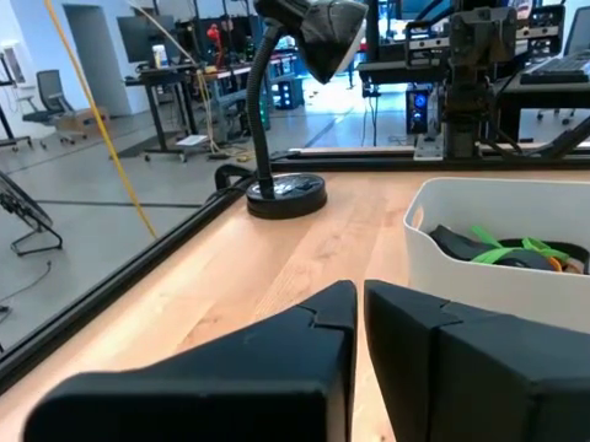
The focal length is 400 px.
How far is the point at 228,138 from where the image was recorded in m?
4.775

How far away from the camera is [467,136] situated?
0.668 m

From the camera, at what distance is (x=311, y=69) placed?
604mm

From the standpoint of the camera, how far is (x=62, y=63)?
212.34 inches

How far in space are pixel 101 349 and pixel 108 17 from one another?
5.778 meters

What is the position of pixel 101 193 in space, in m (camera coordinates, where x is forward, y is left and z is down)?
(3.737, 1.765, -0.252)

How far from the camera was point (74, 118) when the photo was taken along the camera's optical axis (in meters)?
5.496

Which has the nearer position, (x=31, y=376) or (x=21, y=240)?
(x=31, y=376)

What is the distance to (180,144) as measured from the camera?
14.266 feet

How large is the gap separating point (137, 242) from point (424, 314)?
109.60 inches

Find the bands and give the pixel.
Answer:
[510,253]

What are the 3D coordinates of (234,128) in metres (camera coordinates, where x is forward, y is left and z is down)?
(4.940, 0.737, -1.135)

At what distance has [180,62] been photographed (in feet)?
13.607

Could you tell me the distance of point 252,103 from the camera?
1.968 feet

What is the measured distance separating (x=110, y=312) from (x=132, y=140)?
17.257 ft

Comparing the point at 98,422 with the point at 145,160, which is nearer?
the point at 98,422

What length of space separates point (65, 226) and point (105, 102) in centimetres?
303.3

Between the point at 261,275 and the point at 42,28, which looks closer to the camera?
the point at 261,275
